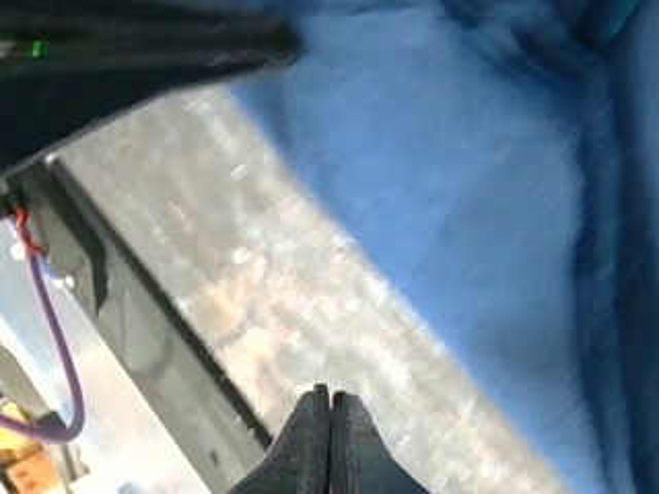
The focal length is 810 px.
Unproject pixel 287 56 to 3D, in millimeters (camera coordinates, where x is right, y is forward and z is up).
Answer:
(-9, 171, 39)

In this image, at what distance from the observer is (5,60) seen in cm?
12.1

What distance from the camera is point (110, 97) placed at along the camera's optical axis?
135mm

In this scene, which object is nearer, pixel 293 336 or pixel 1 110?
pixel 1 110

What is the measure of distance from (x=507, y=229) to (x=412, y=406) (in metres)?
0.093

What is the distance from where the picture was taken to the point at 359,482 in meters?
0.098

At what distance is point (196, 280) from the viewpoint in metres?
0.305

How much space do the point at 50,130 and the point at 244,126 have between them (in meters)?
0.094

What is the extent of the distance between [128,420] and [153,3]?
44.4cm

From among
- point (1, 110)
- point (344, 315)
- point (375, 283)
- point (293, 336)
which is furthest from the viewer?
point (293, 336)

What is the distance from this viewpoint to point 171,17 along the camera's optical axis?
0.146 m

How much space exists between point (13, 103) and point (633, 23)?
0.293 ft

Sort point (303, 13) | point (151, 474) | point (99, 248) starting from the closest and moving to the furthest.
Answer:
point (303, 13), point (99, 248), point (151, 474)

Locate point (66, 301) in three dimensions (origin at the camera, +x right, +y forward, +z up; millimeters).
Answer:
(-168, 517, -35)

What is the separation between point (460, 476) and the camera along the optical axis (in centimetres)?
21.0

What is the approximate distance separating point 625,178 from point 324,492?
67 mm

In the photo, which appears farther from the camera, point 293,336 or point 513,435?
point 293,336

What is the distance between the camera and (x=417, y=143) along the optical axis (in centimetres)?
14.5

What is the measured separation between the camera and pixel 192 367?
0.362 meters

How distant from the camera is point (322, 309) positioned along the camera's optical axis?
23.1 cm

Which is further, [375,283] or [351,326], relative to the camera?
[351,326]

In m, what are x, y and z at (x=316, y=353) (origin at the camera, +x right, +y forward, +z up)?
(-0.004, 0.248, -0.033)
